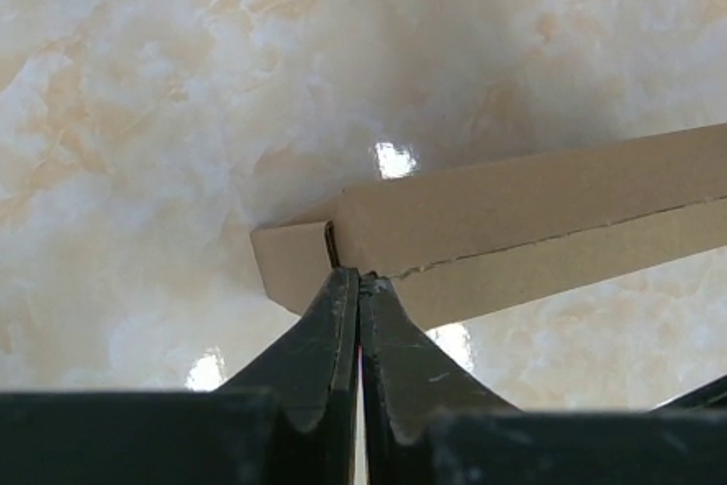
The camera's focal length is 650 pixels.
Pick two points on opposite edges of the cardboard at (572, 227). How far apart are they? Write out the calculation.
Actual span ≈ 3.6 cm
Edge pixels: (559, 152), (582, 285)
Span in pixels = sqrt((582 - 559)^2 + (285 - 152)^2) = 135 px
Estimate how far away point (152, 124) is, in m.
0.267
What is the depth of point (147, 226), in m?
0.266
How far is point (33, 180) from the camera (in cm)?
25.4
